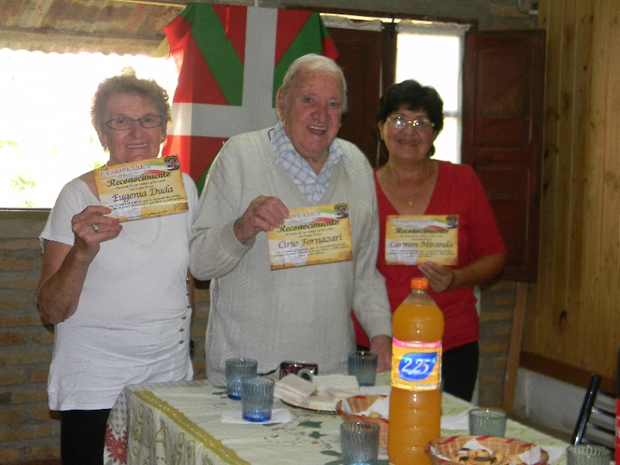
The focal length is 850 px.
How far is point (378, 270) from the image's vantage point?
9.33 ft

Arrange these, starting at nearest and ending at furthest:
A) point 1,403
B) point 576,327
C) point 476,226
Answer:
point 476,226 → point 1,403 → point 576,327

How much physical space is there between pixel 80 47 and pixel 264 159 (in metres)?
2.45

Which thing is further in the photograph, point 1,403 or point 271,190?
point 1,403

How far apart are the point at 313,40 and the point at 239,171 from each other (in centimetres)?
236

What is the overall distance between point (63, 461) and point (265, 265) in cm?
79

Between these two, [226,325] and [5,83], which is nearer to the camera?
[226,325]

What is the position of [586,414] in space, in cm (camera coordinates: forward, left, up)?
(239, -78, -51)

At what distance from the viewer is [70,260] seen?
7.49 ft

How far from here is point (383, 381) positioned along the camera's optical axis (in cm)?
244

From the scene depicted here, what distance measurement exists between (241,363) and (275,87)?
275 cm

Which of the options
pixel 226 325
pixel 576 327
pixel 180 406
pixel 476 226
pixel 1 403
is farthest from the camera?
pixel 576 327

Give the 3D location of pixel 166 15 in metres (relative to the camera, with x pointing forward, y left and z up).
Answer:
(4.77, 0.80, 1.21)

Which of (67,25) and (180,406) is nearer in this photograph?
(180,406)

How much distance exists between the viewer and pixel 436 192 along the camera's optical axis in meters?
3.14

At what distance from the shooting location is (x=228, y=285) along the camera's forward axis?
8.36ft

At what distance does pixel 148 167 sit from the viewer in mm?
2282

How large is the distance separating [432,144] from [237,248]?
112 cm

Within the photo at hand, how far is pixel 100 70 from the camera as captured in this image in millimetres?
4717

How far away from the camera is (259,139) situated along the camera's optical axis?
105 inches

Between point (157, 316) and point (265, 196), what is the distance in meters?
0.46

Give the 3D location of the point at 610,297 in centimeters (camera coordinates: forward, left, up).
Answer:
(493, -175, -38)

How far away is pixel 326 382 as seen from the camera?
2.20 meters
